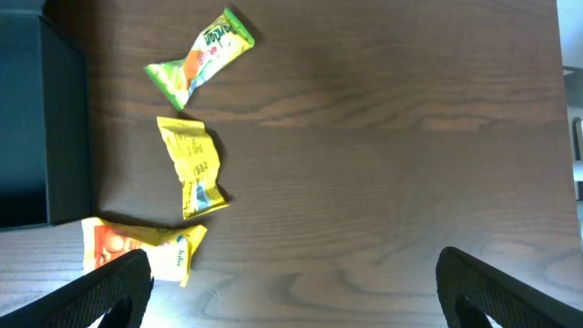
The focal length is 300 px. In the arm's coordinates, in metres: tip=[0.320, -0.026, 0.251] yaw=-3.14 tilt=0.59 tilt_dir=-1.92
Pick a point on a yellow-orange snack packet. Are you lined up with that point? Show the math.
Yellow-orange snack packet: at (110, 238)
Where the gripper would land: (239, 218)
Error right in the image ≈ -0.128 m
Error up in the image ≈ -0.016 m
Image right, in the arm's axes = (cos(yaw), sin(yaw)) = (cos(-3.14), sin(-3.14)) = (-1.000, -0.002)
Image up, in the arm's axes = (-sin(yaw), cos(yaw)) = (0.002, -1.000)
Move = error right × image right + error up × image up = -0.128 × (-1.000, -0.002) + (-0.016) × (0.002, -1.000) = (0.128, 0.016) m
Target = tip + move = (0.320, -0.026) + (0.128, 0.016) = (0.448, -0.010) m
Length of the move = √(0.128² + 0.016²) = 0.129 m
Lined up (within 0.02 m)? 0.129 ≥ 0.02, so no
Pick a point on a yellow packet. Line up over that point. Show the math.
Yellow packet: at (187, 138)
Where the gripper would land: (239, 218)
Error right in the image ≈ -0.060 m
Error up in the image ≈ 0.087 m
Image right, in the arm's axes = (cos(yaw), sin(yaw)) = (cos(-3.14), sin(-3.14)) = (-1.000, -0.002)
Image up, in the arm's axes = (-sin(yaw), cos(yaw)) = (0.002, -1.000)
Move = error right × image right + error up × image up = -0.060 × (-1.000, -0.002) + 0.087 × (0.002, -1.000) = (0.060, -0.087) m
Target = tip + move = (0.320, -0.026) + (0.060, -0.087) = (0.380, -0.113) m
Length of the move = √(0.060² + (-0.087)²) = 0.106 m
Already lined up (within 0.02 m)? 0.106 ≥ 0.02, so no
